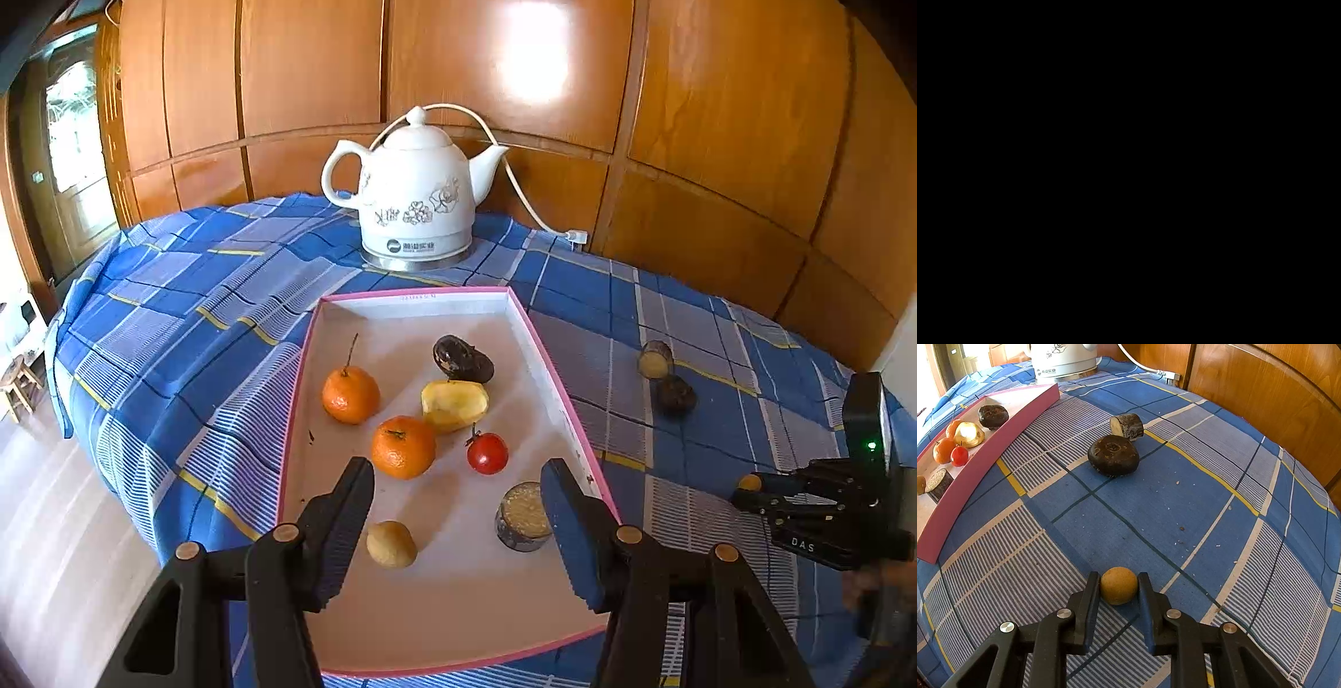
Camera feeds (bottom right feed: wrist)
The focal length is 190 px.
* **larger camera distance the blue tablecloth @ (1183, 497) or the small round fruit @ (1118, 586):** blue tablecloth
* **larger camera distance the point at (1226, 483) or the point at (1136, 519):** point at (1226, 483)
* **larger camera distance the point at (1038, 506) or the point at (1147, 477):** point at (1147, 477)
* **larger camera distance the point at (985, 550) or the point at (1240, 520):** point at (1240, 520)
